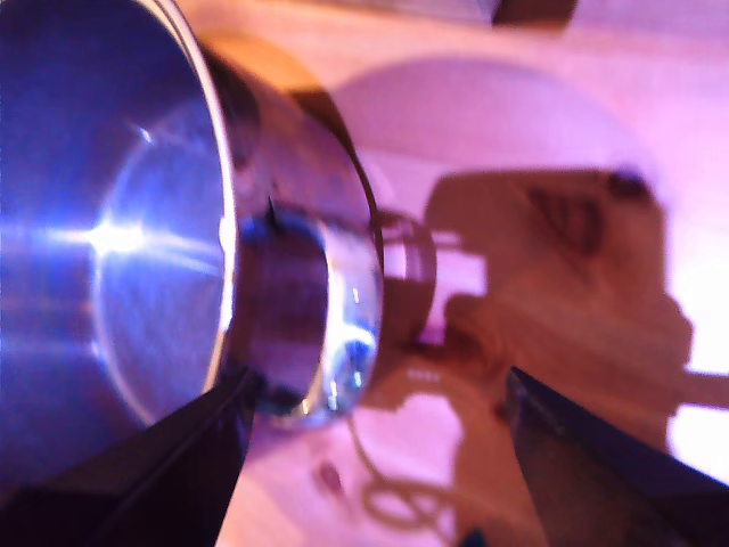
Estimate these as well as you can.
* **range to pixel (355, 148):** 0.27 m
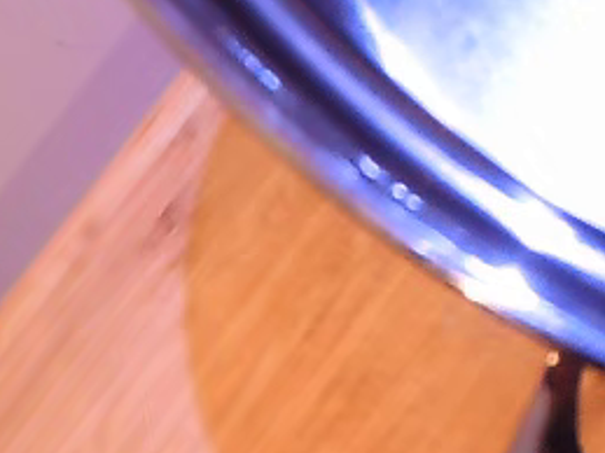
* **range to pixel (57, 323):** 0.27 m
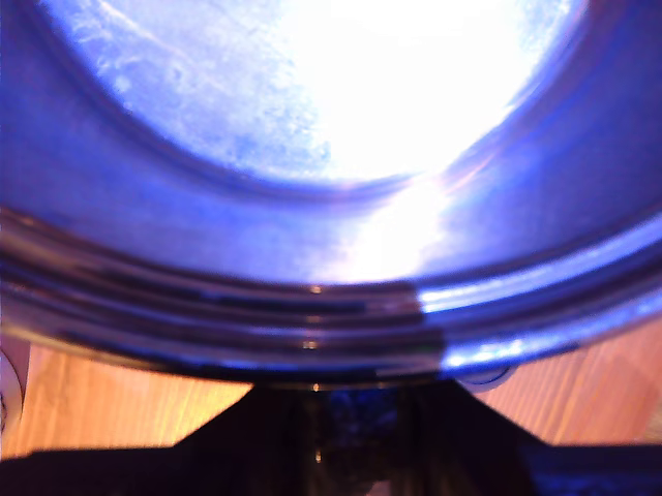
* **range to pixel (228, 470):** 0.07 m
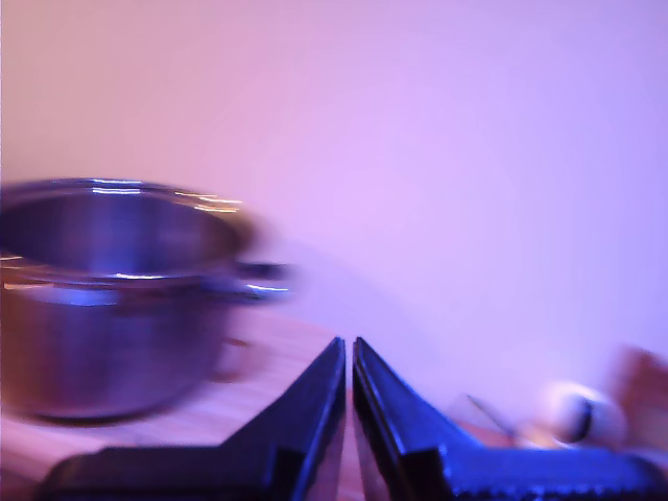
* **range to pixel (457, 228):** 0.61 m
